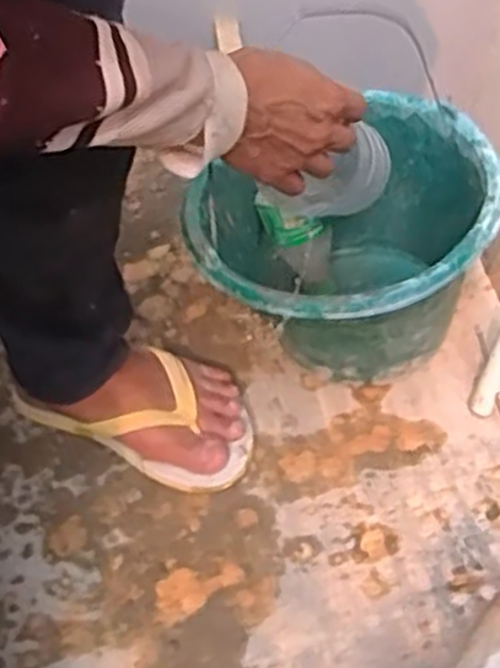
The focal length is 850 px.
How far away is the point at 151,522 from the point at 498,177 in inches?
15.67

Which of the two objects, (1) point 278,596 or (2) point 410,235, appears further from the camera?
(2) point 410,235

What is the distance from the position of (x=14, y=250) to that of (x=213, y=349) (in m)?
0.253

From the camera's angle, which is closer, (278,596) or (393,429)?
(278,596)

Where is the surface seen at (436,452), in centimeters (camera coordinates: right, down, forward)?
(16.0, 9.8, 72.8)

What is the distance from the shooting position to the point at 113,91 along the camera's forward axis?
43.6 centimetres

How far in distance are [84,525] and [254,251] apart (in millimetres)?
279

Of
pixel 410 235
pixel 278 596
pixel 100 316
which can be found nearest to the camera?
pixel 278 596

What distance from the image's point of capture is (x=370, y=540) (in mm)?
688

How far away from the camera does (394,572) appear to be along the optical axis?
0.666 meters

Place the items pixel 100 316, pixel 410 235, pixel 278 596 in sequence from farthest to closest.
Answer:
pixel 410 235 → pixel 100 316 → pixel 278 596

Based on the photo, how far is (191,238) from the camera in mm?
709

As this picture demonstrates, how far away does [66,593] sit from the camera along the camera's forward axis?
70.3cm

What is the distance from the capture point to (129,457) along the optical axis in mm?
769

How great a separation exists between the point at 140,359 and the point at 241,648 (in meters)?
0.263

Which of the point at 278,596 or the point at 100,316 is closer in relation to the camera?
the point at 278,596

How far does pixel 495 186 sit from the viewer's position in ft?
2.150

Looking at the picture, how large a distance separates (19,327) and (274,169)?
252 mm

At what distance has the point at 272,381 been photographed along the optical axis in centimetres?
81.3

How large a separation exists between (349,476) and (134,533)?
0.180m

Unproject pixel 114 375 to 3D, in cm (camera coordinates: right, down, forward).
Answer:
(-11.3, 3.3, 76.0)

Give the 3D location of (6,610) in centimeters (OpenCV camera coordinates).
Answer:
(-17.9, 20.4, 69.8)

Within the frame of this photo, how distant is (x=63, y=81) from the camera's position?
0.409 metres
